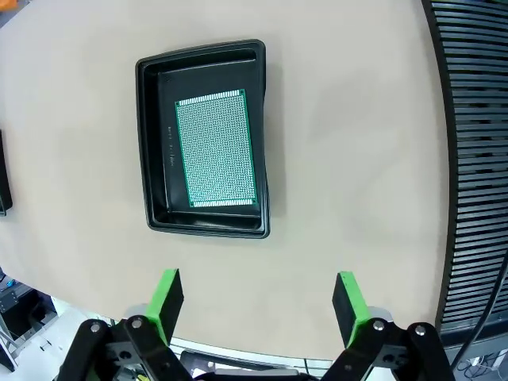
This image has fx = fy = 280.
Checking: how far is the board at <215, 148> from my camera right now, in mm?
Approx. 296mm
